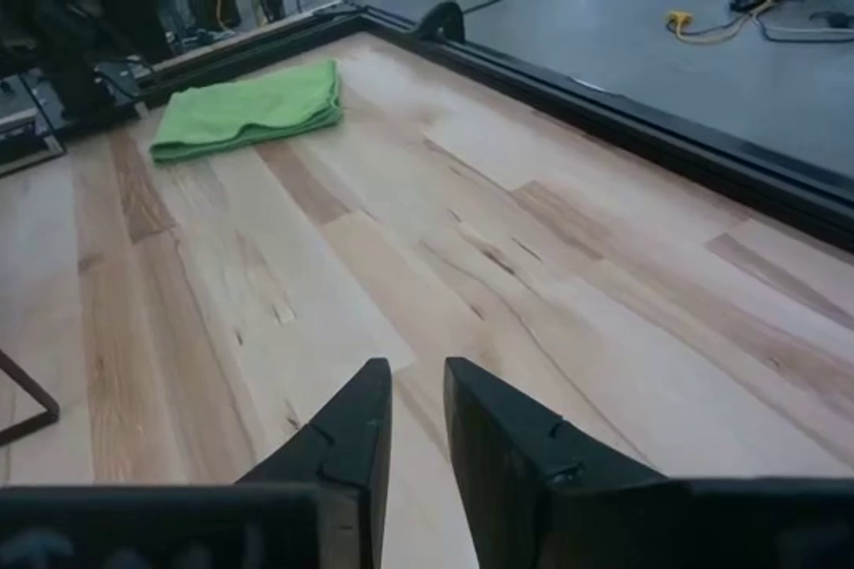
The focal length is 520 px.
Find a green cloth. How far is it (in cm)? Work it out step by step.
Pixel: (230, 116)
Edges: (158, 130), (339, 90)
Span in the image = sqrt((339 - 158)**2 + (130 - 90)**2) = 185 px
Actual span ~ 19.1 cm
Distance = focal length * actual span / span in the image = 520 * 19.1 / 185 = 53.7 cm
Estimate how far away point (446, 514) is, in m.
0.21
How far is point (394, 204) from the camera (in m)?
0.39
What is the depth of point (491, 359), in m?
0.27
